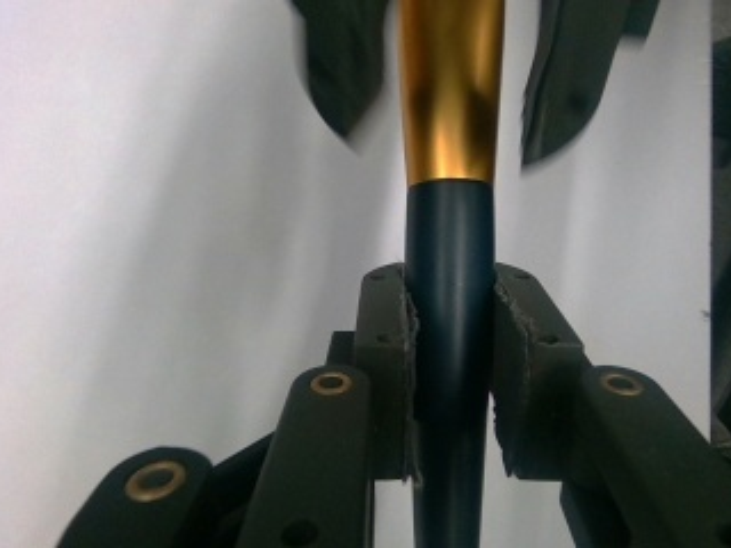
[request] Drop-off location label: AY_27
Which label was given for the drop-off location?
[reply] The drop-off location label is AY_27.
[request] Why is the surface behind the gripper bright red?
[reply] The surface behind the gripper isn't red; it is white or pale grey.
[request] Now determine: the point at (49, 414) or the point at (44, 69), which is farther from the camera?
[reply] The point at (44, 69).
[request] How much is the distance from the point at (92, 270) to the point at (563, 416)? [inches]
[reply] 6.6 in.
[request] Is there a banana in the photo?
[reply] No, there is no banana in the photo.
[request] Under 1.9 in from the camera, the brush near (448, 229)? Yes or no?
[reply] No.
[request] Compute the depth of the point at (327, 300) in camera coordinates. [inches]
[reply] 6.7 in.
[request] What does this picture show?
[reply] Dark gripper jaws hold a slim object with a black handle and a shiny gold section above a plain white surface, while two dark pointed shapes are visible at the top.
